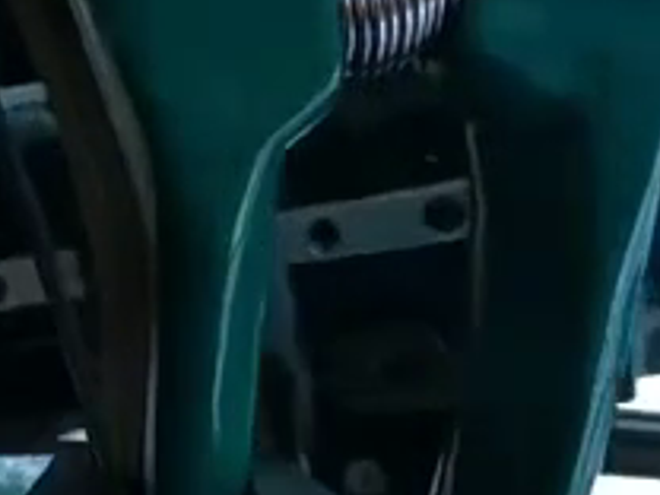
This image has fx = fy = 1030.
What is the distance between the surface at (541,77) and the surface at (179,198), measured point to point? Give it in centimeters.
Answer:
Looks like 3.8 cm.
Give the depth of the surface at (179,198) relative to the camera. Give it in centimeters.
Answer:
The camera is 8.7 cm from the surface at (179,198).
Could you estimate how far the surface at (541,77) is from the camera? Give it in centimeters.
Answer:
It's roughly 10.5 cm from the lens.
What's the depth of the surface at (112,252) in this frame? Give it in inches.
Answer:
3.5 in or so.
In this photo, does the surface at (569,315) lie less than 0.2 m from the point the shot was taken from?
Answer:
Yes
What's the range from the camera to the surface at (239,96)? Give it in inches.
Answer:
I'd estimate 3.4 in.
